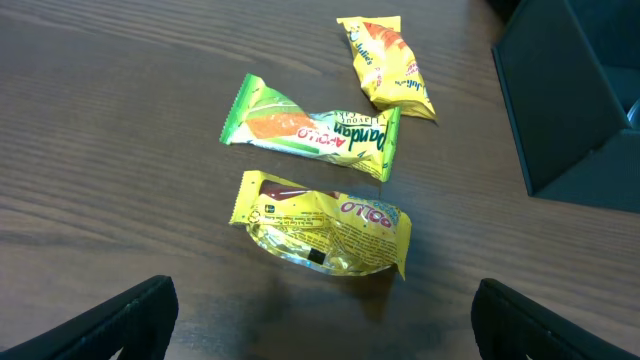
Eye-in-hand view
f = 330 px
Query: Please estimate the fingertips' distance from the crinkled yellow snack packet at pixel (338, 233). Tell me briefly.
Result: 9.0 cm in a straight line.
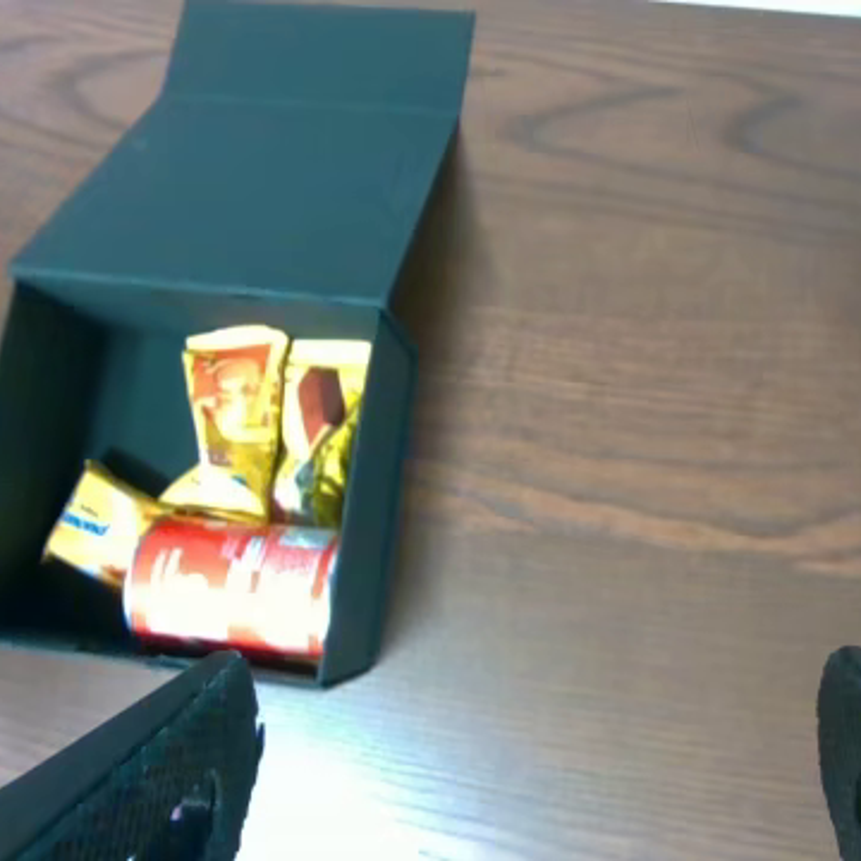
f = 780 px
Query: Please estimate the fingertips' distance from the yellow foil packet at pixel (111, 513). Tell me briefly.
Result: 39.9 cm in a straight line.
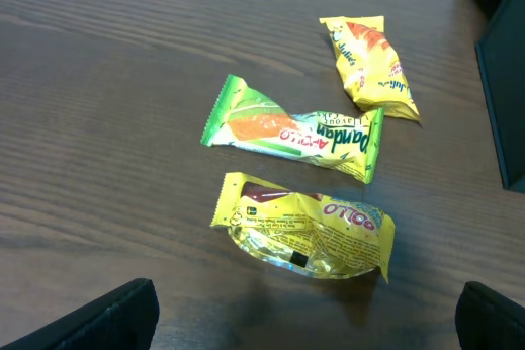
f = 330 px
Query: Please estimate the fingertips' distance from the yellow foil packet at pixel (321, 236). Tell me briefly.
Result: 9.0 cm in a straight line.
